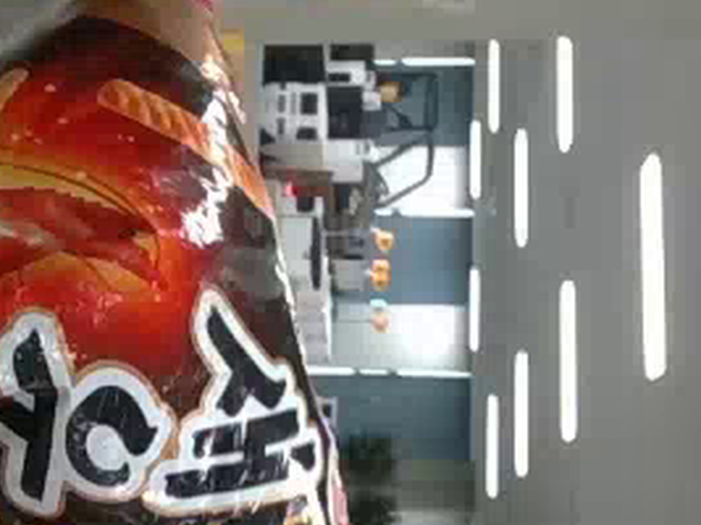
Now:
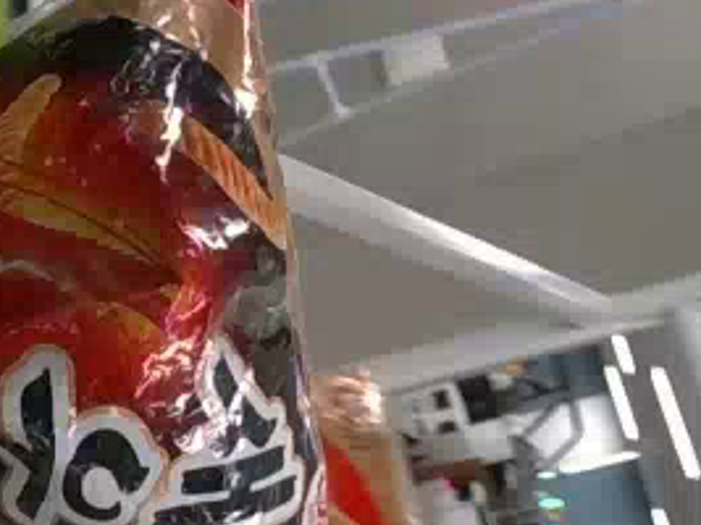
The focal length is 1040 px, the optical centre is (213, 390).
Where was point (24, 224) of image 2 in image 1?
moved
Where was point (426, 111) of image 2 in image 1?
out of view
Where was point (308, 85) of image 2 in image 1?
out of view
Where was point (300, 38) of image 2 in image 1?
out of view
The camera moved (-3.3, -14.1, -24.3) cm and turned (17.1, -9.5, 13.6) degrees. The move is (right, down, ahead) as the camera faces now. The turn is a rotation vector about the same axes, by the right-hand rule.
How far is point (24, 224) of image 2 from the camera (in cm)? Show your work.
In image 1: it moved, so can't triangulate
Estimated depth ≈ 17.6 cm
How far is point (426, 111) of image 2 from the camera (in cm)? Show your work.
In image 1: out of view, so can't triangulate
Estimated depth ≈ 202.9 cm
